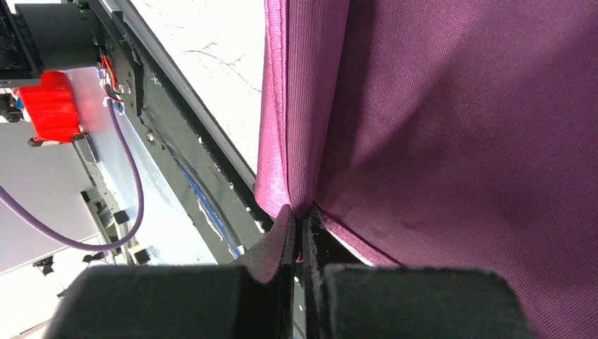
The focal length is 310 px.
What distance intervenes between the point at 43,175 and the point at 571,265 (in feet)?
7.977

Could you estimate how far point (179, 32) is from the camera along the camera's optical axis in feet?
0.706

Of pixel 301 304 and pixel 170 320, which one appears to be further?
pixel 301 304

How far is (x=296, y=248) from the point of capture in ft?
0.299

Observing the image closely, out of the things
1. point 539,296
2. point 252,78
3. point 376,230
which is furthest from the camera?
point 252,78

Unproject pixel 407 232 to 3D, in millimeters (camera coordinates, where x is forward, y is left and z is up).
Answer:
(131, -45, -25)

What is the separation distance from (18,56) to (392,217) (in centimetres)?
36.0

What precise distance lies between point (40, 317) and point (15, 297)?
239 mm

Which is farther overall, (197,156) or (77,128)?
(77,128)

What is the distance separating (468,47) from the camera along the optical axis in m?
0.090

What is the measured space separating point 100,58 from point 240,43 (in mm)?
251

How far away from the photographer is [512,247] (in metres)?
0.101

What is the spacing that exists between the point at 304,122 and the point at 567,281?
0.101 metres

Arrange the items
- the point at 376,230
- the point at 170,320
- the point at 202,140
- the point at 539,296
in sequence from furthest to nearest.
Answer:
the point at 202,140 → the point at 376,230 → the point at 539,296 → the point at 170,320

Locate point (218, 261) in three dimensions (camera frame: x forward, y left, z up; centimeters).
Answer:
(31.4, 8.6, -9.1)

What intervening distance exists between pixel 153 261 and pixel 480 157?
686mm

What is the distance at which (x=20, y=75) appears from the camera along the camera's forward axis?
0.287 metres

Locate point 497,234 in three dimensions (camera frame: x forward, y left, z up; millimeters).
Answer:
(104, -67, -21)

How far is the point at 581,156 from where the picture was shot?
0.262ft

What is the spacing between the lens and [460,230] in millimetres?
113

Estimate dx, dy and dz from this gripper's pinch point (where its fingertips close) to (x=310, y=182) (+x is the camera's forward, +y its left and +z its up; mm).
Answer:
(-18, -5, 14)

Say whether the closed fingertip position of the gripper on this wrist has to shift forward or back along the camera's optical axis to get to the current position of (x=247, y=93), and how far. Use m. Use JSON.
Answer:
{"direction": "forward", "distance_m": 0.032}

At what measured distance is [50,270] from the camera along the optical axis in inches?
91.96

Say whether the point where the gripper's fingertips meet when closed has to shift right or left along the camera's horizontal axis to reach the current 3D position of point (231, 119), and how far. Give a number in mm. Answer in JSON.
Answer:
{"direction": "left", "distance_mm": 46}

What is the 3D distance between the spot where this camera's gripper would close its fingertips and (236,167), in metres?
0.097

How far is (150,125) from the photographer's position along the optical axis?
0.321 m
